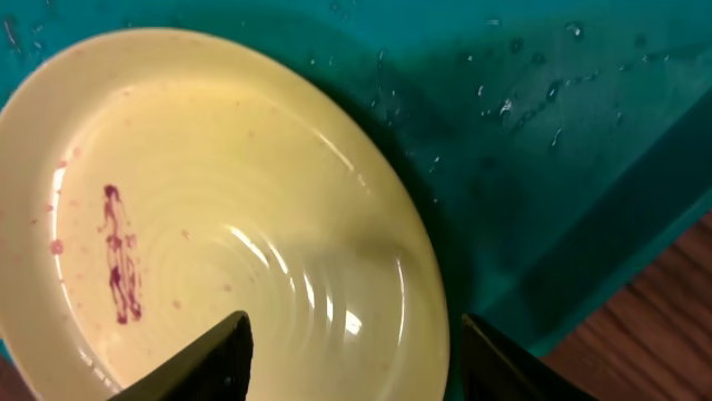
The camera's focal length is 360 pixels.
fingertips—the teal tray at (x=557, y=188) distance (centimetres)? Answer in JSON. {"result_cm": 7.1}
